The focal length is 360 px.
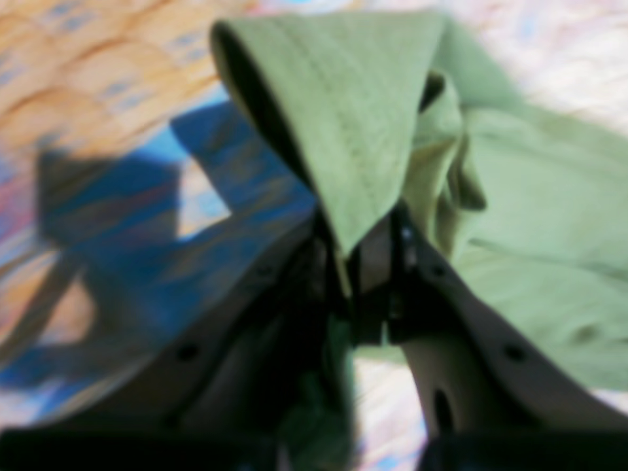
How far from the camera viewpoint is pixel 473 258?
0.168m

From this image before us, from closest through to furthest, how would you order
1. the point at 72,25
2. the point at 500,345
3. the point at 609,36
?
1. the point at 500,345
2. the point at 72,25
3. the point at 609,36

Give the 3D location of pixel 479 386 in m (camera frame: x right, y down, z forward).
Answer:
(0.029, 0.027, 0.059)

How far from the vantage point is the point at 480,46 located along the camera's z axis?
0.526 feet

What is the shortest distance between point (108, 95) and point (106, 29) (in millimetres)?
22

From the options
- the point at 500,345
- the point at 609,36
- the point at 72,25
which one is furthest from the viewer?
the point at 609,36

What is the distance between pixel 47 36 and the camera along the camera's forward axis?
0.434 ft

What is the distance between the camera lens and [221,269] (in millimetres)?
160

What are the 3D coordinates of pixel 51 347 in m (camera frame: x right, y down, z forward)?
(-0.103, 0.045, 0.154)

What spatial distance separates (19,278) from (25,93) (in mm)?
67

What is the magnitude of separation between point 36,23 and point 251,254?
107mm

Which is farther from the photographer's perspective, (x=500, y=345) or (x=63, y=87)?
(x=63, y=87)

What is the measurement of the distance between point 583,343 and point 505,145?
0.126 metres

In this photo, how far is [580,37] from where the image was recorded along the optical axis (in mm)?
169

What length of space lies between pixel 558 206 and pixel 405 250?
13.0cm

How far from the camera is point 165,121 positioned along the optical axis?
0.144 meters

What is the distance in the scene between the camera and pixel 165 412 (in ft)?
0.179

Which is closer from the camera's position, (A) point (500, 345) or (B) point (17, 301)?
(A) point (500, 345)

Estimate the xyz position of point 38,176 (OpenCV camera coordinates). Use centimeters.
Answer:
(-9.9, -2.1, 14.1)

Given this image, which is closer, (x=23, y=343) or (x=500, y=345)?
(x=500, y=345)

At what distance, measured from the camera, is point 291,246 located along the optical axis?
98 millimetres

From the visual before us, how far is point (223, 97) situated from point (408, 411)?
0.184 m

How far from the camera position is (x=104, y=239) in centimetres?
14.9
